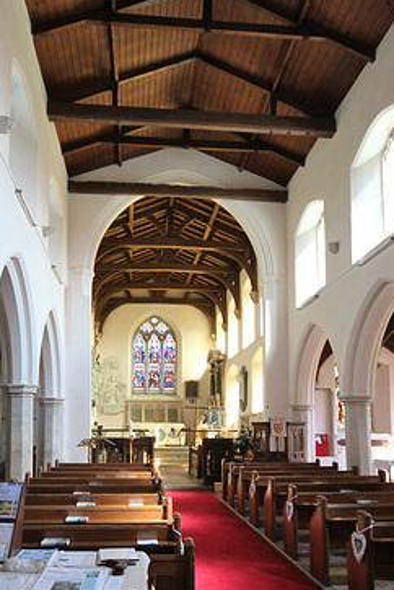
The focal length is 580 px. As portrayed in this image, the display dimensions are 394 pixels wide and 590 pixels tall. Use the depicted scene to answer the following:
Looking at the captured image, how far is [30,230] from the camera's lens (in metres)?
8.19

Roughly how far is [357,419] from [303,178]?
5247mm

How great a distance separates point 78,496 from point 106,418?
17.5 m

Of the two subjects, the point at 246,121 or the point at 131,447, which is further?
the point at 131,447

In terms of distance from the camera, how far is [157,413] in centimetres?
2229

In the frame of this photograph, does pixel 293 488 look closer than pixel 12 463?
Yes

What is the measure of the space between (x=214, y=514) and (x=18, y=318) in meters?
4.21

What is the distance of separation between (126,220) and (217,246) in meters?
2.68

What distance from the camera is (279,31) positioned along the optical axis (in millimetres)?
8642

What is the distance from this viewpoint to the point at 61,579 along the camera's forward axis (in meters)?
2.23

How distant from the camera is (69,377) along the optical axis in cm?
1228

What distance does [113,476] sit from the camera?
6924 millimetres

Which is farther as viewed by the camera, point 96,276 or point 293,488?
point 96,276

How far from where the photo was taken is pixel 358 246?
9514mm

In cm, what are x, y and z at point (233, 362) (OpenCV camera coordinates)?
(119, 224, 1884)

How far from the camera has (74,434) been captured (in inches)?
478

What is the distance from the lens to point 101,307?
2196 centimetres

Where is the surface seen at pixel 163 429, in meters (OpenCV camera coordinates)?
(-1.27, 5.12, 21.44)

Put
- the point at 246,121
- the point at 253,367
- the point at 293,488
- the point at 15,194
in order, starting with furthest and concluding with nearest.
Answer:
1. the point at 253,367
2. the point at 246,121
3. the point at 15,194
4. the point at 293,488

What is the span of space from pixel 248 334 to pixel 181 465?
4.66 metres

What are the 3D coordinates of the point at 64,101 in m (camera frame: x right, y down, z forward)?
(-2.24, -3.19, 9.99)

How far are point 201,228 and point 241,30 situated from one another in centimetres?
889

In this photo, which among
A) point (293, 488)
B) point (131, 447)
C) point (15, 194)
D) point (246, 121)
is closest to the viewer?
point (293, 488)
